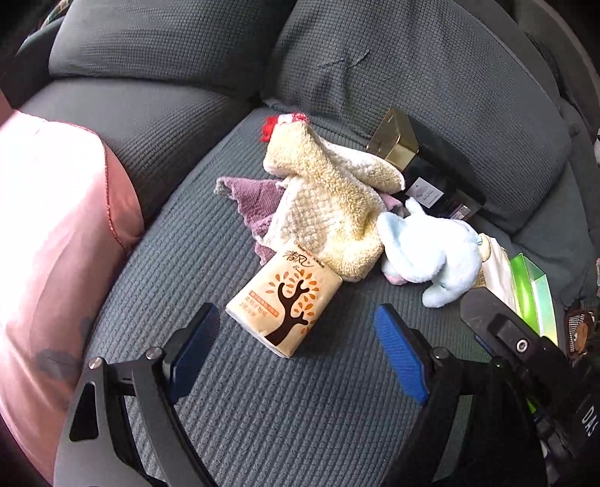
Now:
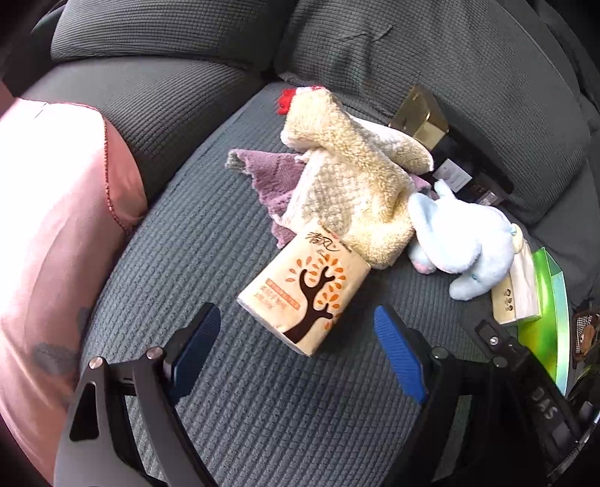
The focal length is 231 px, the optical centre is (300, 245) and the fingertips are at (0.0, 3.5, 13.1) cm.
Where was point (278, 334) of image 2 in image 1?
[261, 338]
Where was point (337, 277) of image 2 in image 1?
[311, 289]
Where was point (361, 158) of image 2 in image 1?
[331, 184]
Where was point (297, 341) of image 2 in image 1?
[277, 344]
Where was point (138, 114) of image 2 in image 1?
[134, 140]
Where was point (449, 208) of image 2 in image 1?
[417, 224]
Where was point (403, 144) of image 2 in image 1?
[374, 167]
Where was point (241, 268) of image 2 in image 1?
[229, 282]
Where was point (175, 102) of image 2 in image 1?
[168, 128]
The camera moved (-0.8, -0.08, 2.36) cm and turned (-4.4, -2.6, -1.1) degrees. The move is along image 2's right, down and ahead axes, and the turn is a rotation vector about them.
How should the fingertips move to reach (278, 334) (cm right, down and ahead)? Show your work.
Match in image 1: (261, 338)
Lens distortion: too large to triangulate
Estimated depth ~ 12.5 cm
Right of the camera ~ -1.3 cm
Down from the camera ~ 5.1 cm
Offset = (right, down, depth) - fingertips = (-1.3, 5.1, 12.5) - (0.0, 3.5, 13.1) = (-1.3, 1.6, -0.6) cm
Would the fingertips close on that exact spot? maybe
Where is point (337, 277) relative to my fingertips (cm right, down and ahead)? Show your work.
Match in image 1: (311, 289)
Lens distortion: small
Without the rotation = (311, 289) rotated by (4.4, 2.6, 1.1) degrees = (321, 271)
Shift in x = 321 - 337 = -16 px
Pixels from centre = 321 - 300 = 21 px
Depth = (focal length * move right - pixels from centre * move ahead) / shift = (231 * (-0.8) - 21 * 2.36) / (-16) = (-184.8 - 49.56) / (-16) = -234.36 / (-16) = 14.6 cm
Right of the camera = (x - centre x) * depth / focal length = (337 - 300) * 14.6 / 231 = 2.3 cm
Down from the camera = (y - centre y) * depth / focal length = (277 - 245) * 14.6 / 231 = 2.0 cm
Offset = (right, down, depth) - fingertips = (2.3, 2.0, 14.6) - (0.0, 3.5, 13.1) = (2.3, -1.5, 1.5) cm
Would the fingertips close on that exact spot? no
